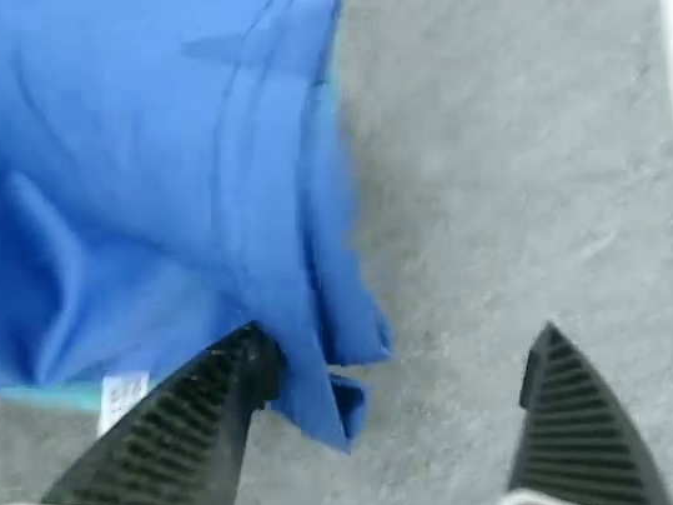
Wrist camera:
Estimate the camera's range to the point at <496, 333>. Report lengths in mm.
303 mm
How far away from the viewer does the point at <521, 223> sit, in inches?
12.4 in
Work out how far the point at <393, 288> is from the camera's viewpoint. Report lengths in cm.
28.4 cm
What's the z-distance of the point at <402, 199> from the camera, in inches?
11.4 in
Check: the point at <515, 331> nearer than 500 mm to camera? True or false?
True
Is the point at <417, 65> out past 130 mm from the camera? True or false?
True
